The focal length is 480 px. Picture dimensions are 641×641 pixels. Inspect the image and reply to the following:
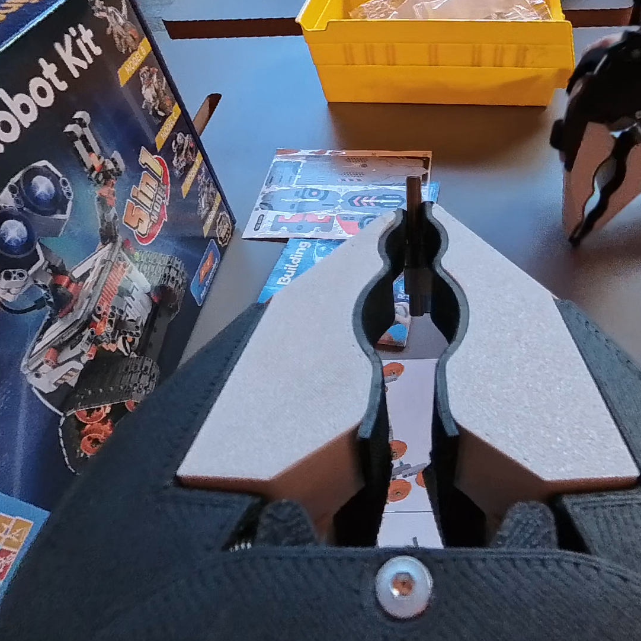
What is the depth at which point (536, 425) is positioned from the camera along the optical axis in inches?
2.70

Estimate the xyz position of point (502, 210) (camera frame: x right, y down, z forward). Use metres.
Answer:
(0.172, -0.103, 0.408)

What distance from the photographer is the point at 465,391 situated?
75 millimetres

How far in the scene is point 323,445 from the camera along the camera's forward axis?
73mm

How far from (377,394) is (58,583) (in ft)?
0.144

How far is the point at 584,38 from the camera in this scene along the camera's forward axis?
54.3 centimetres

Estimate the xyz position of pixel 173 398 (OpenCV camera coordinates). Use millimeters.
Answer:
(-21, 11, 85)

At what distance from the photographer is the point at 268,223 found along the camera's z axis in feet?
1.499

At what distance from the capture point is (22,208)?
0.806 ft

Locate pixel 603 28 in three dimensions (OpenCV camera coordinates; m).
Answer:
(0.395, -0.407, 0.549)

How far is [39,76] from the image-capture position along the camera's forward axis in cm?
24.4

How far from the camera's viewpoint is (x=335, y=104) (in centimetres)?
55.1

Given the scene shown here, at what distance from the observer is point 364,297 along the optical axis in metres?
0.097
